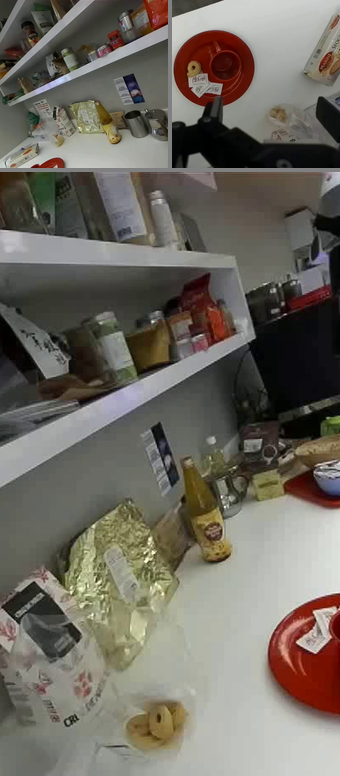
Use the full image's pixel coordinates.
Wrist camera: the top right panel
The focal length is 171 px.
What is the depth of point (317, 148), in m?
0.093
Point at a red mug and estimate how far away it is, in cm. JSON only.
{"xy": [225, 65], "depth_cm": 55.2}
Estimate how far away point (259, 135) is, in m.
0.703
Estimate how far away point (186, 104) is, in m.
0.596
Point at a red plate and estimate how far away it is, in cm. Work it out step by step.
Pixel: (248, 60)
Edges: (173, 69), (254, 66)
Size in pixels = √((254 − 173)² + (69 − 66)²) = 81 px
Real size ≈ 25.6 cm
Depth = focal length × real size / size in pixels = 171 × 25.6 / 81 = 54.0 cm
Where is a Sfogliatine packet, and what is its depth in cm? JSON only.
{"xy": [339, 46], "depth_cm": 54.2}
